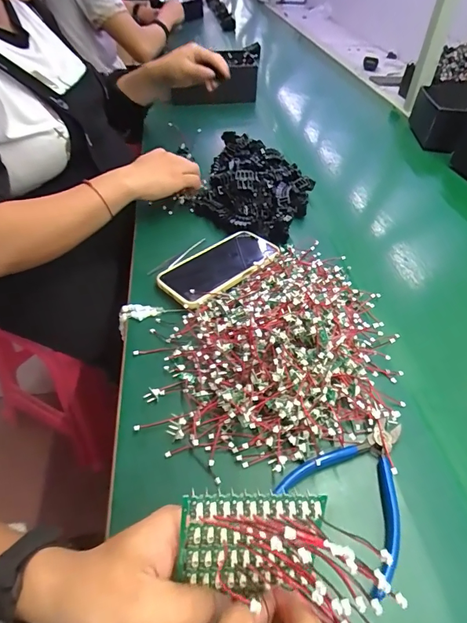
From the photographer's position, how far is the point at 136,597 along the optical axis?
220 mm

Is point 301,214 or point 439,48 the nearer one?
point 301,214

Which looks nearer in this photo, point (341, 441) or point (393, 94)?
point (341, 441)

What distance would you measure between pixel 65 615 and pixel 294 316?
0.284 metres

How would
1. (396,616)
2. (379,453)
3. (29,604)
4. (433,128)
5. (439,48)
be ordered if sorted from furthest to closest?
1. (439,48)
2. (433,128)
3. (396,616)
4. (379,453)
5. (29,604)

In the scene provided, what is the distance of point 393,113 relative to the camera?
1.236 metres

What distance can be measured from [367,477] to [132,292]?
351 mm

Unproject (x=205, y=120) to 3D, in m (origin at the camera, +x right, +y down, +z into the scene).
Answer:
(-0.078, -0.531, 1.085)

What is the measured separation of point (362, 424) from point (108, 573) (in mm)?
250

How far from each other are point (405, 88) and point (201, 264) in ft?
3.399

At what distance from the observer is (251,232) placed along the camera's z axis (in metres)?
0.592

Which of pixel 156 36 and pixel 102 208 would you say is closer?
pixel 102 208

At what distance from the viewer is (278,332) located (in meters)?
0.382

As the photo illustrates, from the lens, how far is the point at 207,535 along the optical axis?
223mm

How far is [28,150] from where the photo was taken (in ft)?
2.350

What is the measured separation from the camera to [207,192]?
0.666m

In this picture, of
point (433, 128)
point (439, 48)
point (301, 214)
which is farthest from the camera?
point (439, 48)

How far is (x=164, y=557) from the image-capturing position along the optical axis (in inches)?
9.00

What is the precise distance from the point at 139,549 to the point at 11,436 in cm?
110.3

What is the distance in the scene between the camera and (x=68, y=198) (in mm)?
554

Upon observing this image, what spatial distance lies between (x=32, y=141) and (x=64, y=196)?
23.1cm

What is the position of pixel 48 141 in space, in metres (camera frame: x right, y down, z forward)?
(-0.311, -0.286, 0.655)

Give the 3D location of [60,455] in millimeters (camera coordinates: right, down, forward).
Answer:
(-521, 433, 1186)
